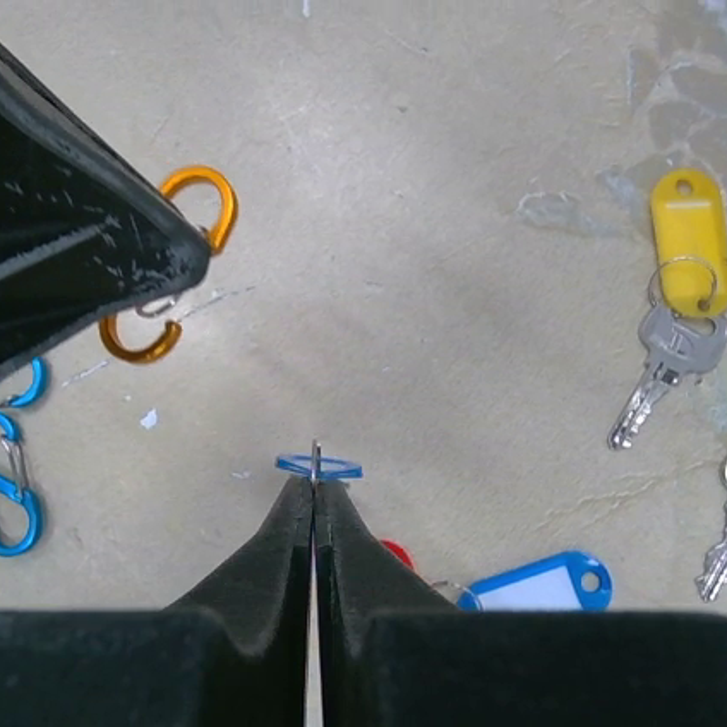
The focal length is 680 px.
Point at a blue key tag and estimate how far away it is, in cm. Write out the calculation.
Position in the image: (571, 582)
Edge pixels: (480, 580), (611, 580)
Apparent size = 611 - 480 = 131 px
Real size ≈ 4.0 cm
Depth = focal length · real size / apparent size = 680 · 4.0 / 131 = 20.8 cm
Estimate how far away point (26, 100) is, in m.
0.093
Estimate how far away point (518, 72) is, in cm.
22.6
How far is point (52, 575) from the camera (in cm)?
23.0
